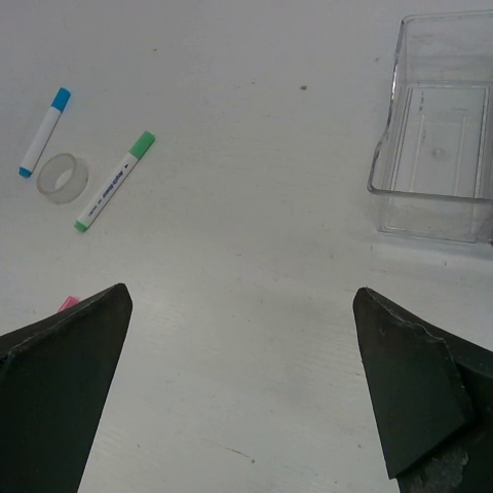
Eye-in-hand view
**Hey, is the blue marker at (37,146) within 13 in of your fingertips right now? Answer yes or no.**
no

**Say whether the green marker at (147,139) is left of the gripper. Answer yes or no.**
yes

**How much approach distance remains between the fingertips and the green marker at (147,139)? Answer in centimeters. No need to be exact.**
27

